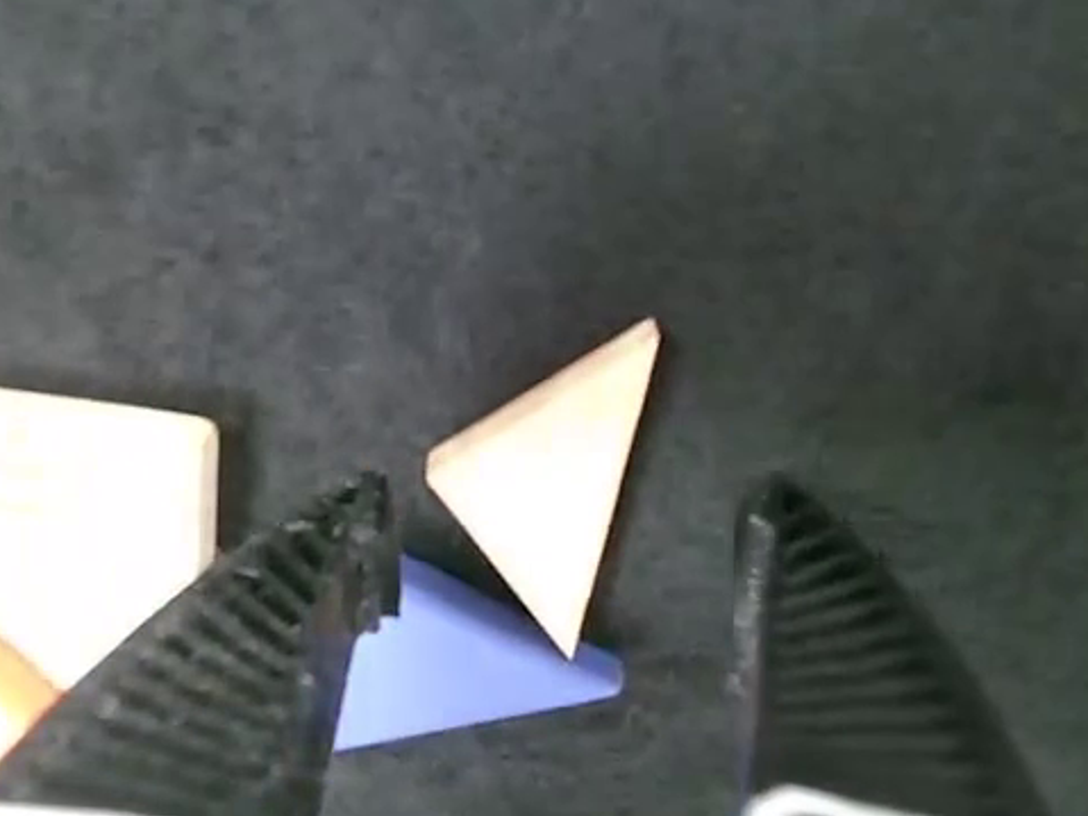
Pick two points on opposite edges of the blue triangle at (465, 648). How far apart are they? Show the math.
Real span: about 2.2 cm
Opposite edges: (452, 578), (480, 721)
Span in pixels = sqrt((480 - 452)^2 + (721 - 578)^2) = 146 px
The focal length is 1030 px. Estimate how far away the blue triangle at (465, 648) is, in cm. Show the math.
Distance from the camera = focal length * real span / span in pixels = 1030 * 2.2 / 146 = 15.5 cm
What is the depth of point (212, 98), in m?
0.123
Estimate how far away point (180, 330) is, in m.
0.137
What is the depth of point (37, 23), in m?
0.121
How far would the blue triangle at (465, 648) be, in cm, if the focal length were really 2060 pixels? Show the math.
Distance from the camera = focal length * real span / span in pixels = 2060 * 2.2 / 146 = 31.0 cm
